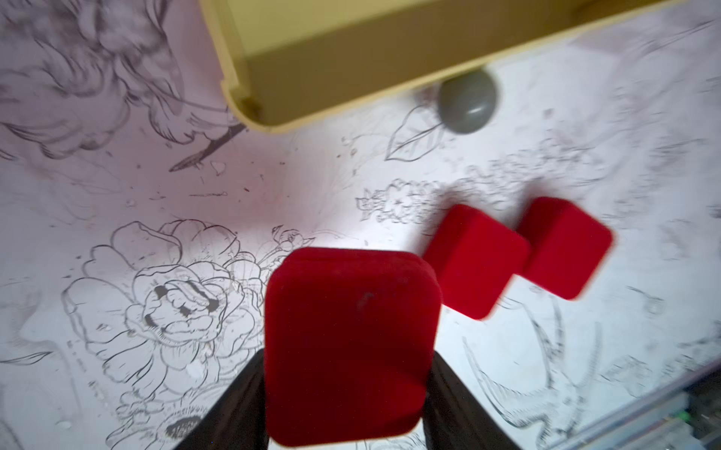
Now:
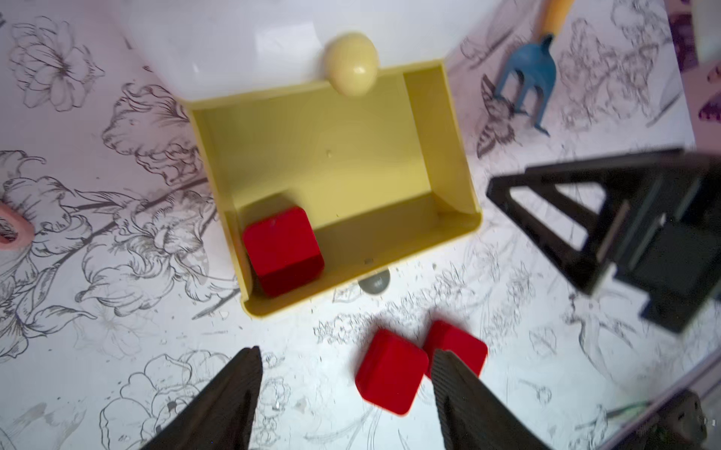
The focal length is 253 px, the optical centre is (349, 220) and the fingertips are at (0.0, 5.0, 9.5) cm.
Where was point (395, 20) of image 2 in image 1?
out of view
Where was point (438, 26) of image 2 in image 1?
out of view
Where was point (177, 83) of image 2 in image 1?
out of view
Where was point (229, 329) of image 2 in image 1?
[230, 191]
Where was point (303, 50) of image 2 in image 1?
out of view
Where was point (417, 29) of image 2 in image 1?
out of view
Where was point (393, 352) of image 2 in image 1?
[477, 234]
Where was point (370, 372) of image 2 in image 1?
[442, 259]
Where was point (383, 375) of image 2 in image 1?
[460, 265]
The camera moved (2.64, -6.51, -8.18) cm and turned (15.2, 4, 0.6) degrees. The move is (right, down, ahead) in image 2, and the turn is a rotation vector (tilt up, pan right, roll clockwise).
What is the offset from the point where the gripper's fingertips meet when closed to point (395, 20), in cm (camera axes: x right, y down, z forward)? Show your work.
In image 1: out of view, so can't triangulate
Depth: about 12.9 cm
Right of the camera: about 2.4 cm
Down from the camera: about -9.6 cm
Offset = (right, down, depth) - fingertips = (2.4, -9.6, 12.9) - (0.0, 5.0, 9.5) = (2.4, -14.6, 3.4) cm
Between the fingers? no
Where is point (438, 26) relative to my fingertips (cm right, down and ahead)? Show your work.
In image 1: out of view, so can't triangulate
Depth: about 14.5 cm
Right of the camera: about 5.1 cm
Down from the camera: about -10.5 cm
Offset = (right, down, depth) - fingertips = (5.1, -10.5, 14.5) - (0.0, 5.0, 9.5) = (5.1, -15.5, 5.0) cm
Between the fingers? no
